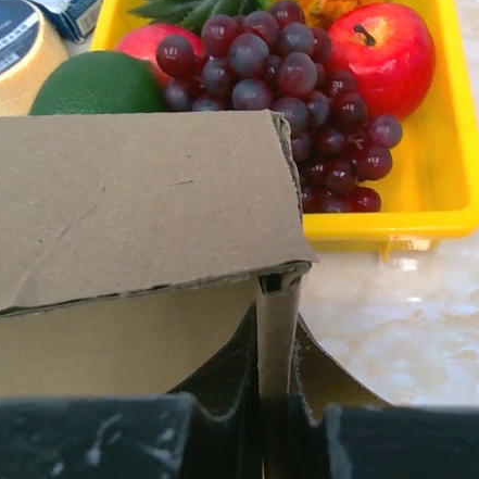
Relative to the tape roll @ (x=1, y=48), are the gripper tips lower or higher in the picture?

The gripper tips are lower in the picture.

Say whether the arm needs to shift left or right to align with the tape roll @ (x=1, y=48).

My answer: left.

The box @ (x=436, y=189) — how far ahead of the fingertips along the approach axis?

Looks like 12.9 cm.

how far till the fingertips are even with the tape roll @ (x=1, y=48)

Approx. 26.5 cm.

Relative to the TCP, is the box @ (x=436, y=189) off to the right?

yes

